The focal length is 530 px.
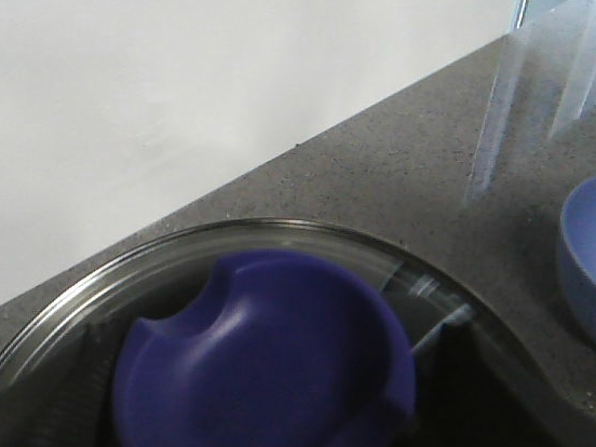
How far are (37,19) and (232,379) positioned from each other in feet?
0.861

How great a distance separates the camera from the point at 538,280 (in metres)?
0.376

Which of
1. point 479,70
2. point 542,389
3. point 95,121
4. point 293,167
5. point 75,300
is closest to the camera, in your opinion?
point 542,389

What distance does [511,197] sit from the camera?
0.443m

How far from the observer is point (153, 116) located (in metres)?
0.374

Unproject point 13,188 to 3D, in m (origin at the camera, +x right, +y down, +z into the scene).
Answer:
(-0.178, -0.022, 0.331)

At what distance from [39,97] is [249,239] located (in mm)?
194

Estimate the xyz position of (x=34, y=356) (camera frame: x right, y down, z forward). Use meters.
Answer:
(-0.082, 0.041, 0.166)

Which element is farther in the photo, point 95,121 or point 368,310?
point 95,121

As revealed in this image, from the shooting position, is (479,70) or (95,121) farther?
(479,70)

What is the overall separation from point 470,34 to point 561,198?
26.3 centimetres

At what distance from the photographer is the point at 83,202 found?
0.372 metres

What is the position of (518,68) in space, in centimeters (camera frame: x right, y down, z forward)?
(24.7, -17.4, 60.3)

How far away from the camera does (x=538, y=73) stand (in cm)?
59.5

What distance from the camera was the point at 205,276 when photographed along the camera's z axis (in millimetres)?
188

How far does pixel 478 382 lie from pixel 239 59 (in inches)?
13.75

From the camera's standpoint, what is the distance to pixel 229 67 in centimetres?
39.8

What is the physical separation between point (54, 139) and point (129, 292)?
19.3 centimetres

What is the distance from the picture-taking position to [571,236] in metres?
0.359

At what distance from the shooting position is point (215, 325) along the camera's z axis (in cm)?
12.0

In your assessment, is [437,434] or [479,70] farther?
[479,70]

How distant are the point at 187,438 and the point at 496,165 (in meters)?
0.430

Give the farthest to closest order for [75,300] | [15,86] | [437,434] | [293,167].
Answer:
1. [293,167]
2. [15,86]
3. [75,300]
4. [437,434]
